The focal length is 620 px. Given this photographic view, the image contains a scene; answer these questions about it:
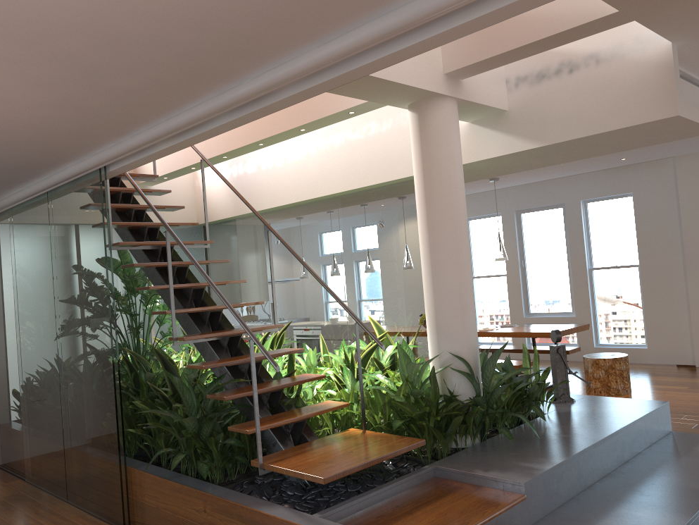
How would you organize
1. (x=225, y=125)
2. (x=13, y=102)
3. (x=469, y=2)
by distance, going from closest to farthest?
(x=469, y=2)
(x=13, y=102)
(x=225, y=125)

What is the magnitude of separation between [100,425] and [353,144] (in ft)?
10.2

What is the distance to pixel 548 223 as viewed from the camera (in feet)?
31.1

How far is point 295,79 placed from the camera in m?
2.56

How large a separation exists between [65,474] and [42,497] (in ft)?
1.27

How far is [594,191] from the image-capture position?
350 inches

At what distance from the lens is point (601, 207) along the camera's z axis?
29.3 ft

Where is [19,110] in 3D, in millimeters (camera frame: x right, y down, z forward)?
(-1512, -697, 2862)

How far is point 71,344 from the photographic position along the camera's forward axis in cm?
441

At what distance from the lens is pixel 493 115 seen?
15.0ft

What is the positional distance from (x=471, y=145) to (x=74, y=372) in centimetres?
332

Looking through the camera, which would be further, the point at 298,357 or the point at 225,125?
the point at 298,357

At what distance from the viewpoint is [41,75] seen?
2454 mm

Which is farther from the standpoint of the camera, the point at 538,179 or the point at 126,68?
the point at 538,179

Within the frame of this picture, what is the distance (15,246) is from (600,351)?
749cm

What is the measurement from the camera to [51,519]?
4.26 metres

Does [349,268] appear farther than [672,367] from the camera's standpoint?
No

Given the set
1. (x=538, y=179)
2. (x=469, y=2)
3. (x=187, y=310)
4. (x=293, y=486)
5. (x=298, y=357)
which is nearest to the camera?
(x=469, y=2)

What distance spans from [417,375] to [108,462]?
2.07 meters

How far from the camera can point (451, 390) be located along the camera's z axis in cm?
396

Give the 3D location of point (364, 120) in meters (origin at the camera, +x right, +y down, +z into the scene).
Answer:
(0.14, -1.25, 5.51)

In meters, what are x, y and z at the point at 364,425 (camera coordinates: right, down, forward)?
(0.09, 0.99, 3.82)

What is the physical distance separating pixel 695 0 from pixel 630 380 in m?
4.63
